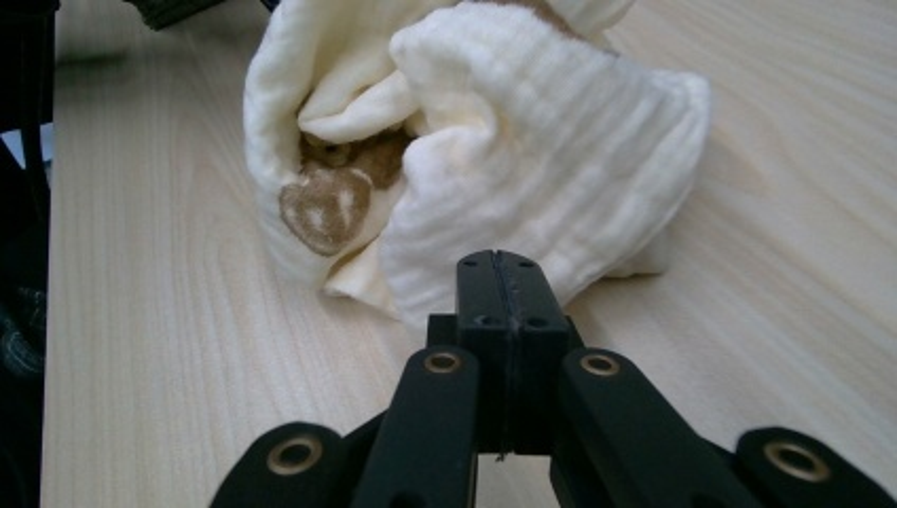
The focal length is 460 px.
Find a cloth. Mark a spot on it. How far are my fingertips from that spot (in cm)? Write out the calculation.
Where the fingertips would meet: at (484, 280), depth ≈ 11.2 cm
Cloth: at (559, 132), depth ≈ 11.5 cm
Ahead = object depth − fingertip depth = 11.5 − 11.2 = 0.3 cm
Right of the fingertips ≈ 1.9 cm
Down from the fingertips ≈ -3.7 cm
Distance = √(ahead² + right² + down²) = √(0.3² + 1.9² + (-3.7)²) = 4.2 cm
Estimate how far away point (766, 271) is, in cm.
13.3
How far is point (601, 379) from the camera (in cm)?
6.4
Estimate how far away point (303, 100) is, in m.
0.136
